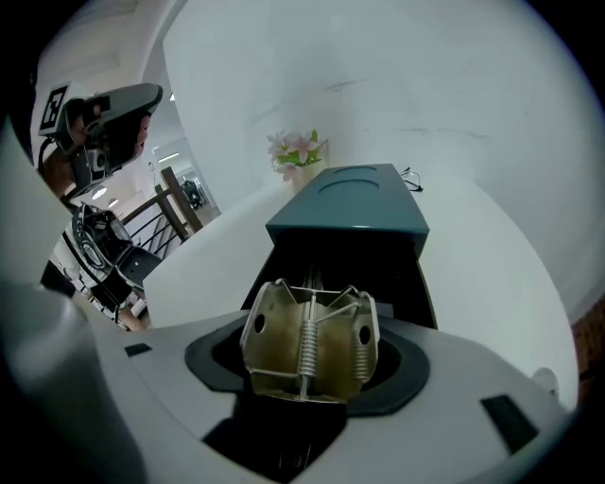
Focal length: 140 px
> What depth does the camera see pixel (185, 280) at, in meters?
Roughly 0.258 m.
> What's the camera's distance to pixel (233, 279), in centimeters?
Depth: 22.6 cm.
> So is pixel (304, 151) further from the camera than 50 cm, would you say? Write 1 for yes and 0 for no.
0
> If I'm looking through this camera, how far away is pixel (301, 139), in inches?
Depth: 12.6 in.
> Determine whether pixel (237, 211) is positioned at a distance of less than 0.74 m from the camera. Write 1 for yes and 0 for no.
1
